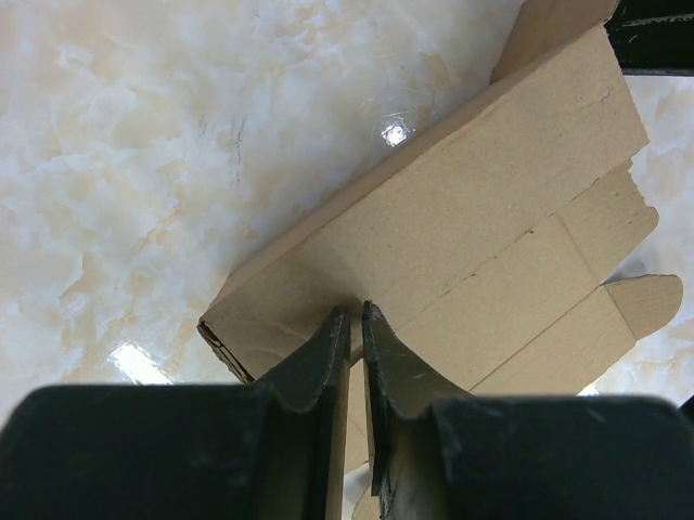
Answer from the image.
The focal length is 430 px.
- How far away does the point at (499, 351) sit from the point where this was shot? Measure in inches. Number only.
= 10.0
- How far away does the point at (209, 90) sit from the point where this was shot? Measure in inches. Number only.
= 8.4
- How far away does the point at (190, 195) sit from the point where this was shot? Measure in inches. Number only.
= 8.6
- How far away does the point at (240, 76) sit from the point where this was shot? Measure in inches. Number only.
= 8.4
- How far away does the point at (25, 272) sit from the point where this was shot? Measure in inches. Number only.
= 8.2
